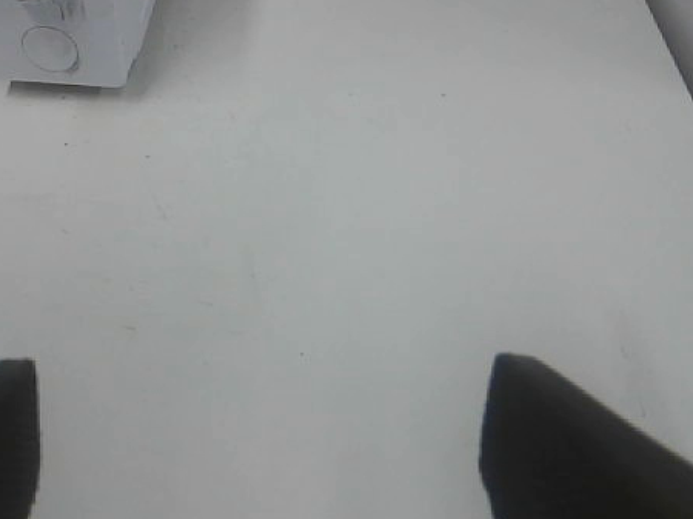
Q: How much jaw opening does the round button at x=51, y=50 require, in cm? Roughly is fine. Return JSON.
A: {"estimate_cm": 3}
